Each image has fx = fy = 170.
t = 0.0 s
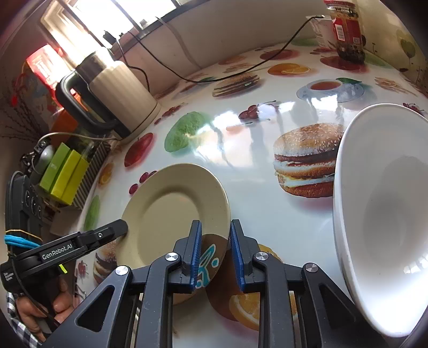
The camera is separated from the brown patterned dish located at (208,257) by 0.110 meters.
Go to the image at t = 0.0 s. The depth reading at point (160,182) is 0.181 meters.
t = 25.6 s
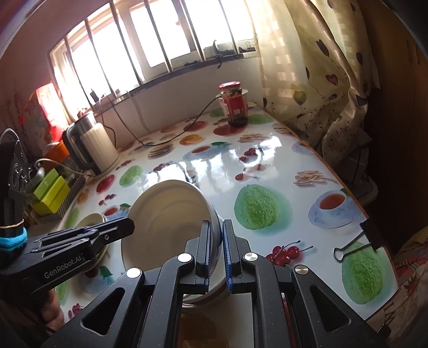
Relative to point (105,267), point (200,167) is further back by 0.142 meters.
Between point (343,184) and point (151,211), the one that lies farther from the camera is point (343,184).
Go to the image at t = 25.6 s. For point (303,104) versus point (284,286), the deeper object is point (303,104).
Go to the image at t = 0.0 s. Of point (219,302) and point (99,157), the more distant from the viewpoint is point (99,157).
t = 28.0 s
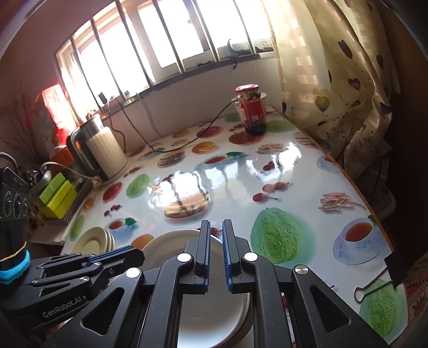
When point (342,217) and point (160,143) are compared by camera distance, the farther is point (160,143).
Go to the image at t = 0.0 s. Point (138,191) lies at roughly 0.190 meters from the camera.
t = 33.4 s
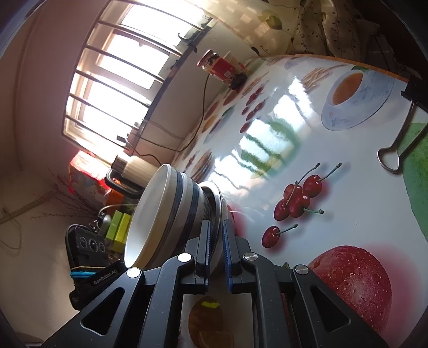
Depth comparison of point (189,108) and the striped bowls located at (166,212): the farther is point (189,108).
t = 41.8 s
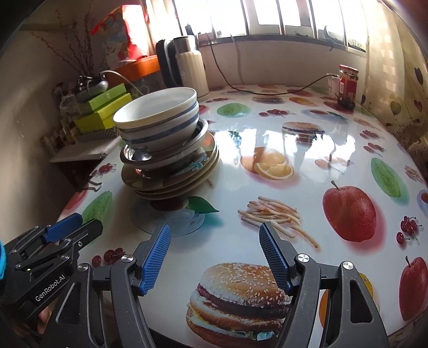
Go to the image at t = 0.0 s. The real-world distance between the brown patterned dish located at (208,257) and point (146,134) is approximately 0.293 meters.
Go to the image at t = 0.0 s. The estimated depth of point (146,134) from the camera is 0.317 meters.
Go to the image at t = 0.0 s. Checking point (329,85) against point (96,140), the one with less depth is point (329,85).
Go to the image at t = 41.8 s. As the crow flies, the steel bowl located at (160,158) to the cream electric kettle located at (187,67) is 0.392 meters.
